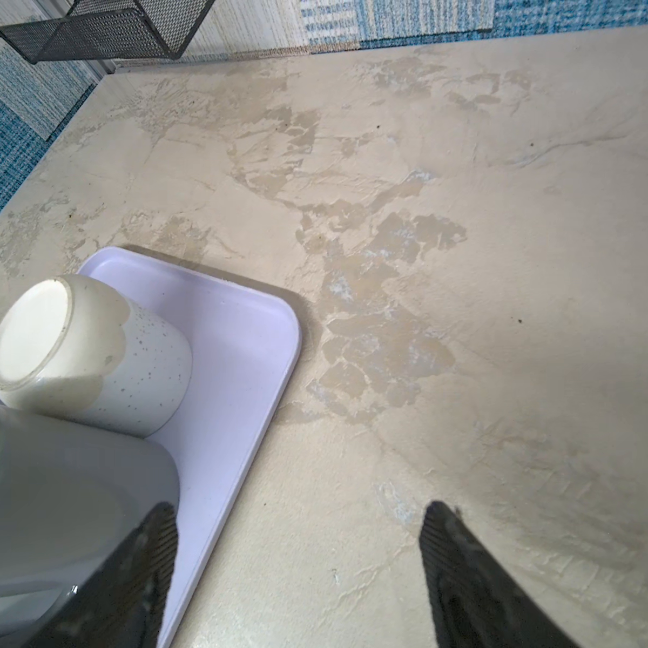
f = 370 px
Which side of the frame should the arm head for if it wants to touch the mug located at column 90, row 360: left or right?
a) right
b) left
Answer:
b
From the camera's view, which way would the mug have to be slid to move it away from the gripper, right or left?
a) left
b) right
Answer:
a
